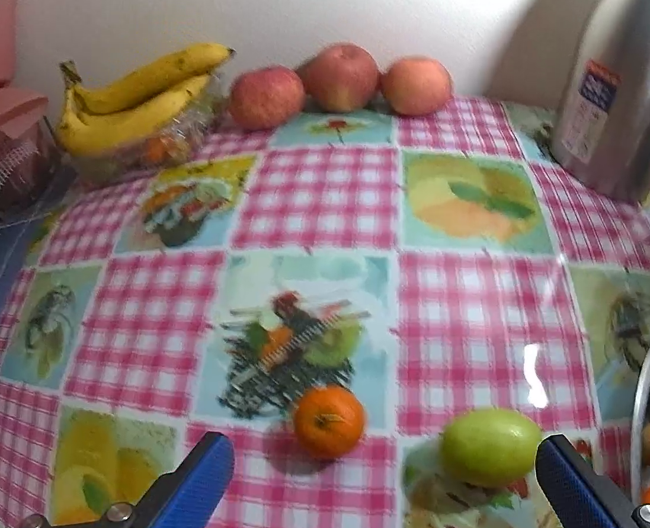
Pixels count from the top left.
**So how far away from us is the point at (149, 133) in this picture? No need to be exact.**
32 cm

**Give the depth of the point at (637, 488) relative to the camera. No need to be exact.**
10 cm

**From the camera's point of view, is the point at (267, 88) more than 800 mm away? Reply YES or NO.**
NO

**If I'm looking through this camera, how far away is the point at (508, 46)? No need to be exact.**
33 cm

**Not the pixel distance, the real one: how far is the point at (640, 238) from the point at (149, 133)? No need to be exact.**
47 cm

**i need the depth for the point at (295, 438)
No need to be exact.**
16 cm

